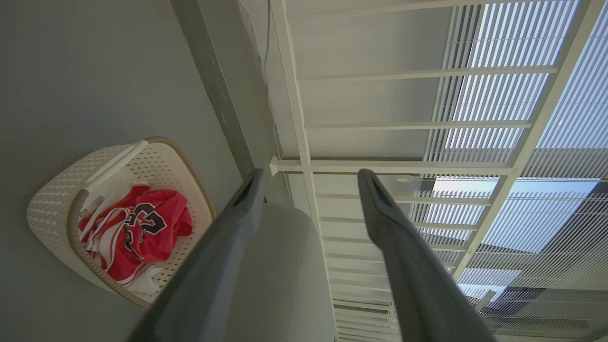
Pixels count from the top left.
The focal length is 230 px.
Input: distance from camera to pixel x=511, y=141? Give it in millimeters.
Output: Estimated at 860 mm.
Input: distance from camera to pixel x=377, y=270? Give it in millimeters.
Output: Estimated at 1499 mm.
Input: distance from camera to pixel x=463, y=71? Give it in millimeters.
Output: Estimated at 742 mm.
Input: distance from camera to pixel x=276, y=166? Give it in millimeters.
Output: Estimated at 1091 mm.
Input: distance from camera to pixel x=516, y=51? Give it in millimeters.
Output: Estimated at 701 mm.
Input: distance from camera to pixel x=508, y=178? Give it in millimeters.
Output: Estimated at 872 mm.
